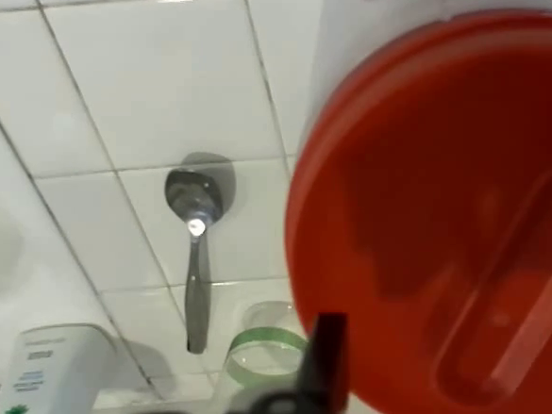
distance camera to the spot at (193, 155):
470 mm
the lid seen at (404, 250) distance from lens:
167 mm
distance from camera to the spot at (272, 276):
535 mm
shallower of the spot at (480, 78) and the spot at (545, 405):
The spot at (480, 78)
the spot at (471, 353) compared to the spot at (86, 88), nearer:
The spot at (471, 353)
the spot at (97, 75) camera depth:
441 mm
